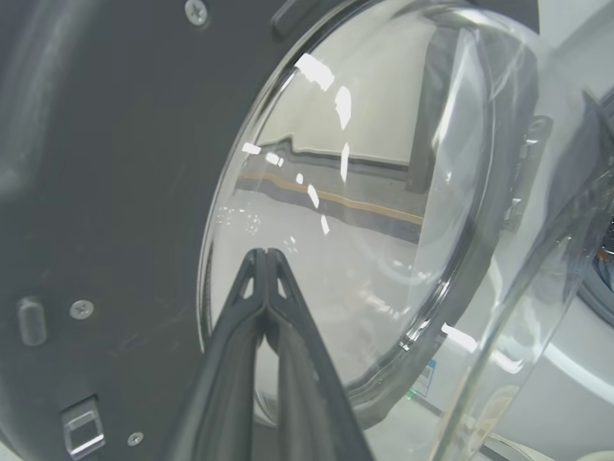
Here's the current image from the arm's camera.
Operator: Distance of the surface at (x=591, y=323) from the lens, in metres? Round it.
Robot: 0.43 m.
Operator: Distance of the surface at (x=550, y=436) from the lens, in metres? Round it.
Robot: 0.49 m.
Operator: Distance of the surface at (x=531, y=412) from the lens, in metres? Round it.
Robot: 0.50 m.
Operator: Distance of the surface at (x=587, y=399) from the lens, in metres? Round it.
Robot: 0.44 m.
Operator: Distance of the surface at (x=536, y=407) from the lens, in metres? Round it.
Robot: 0.49 m.
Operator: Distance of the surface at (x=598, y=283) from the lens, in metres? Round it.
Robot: 0.41 m.
